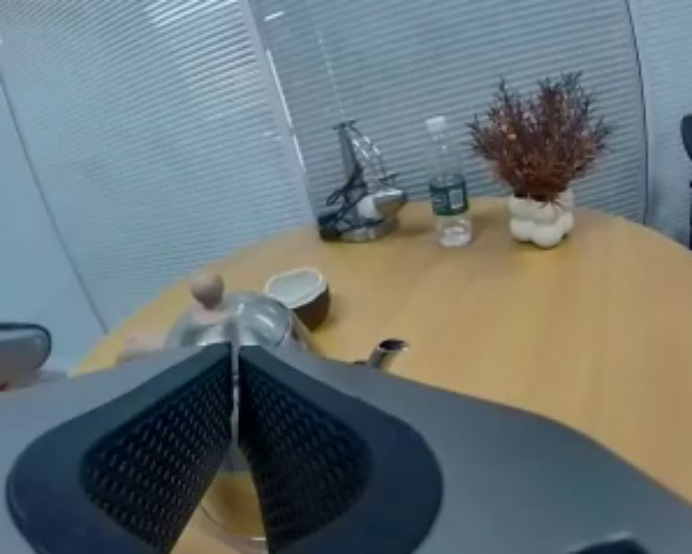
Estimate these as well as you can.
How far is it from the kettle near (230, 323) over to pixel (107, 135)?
The vector from the kettle near (230, 323) to pixel (107, 135) has a length of 1.100 m.
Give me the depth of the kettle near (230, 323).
The camera sees the kettle near (230, 323) at a depth of 0.228 m.
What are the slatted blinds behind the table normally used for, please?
Blocking light and giving privacy
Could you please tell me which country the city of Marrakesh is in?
Morocco
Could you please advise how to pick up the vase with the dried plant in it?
Gently, by the vase, keeping it upright
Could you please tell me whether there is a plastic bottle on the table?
Yes, there is a plastic bottle on the table.
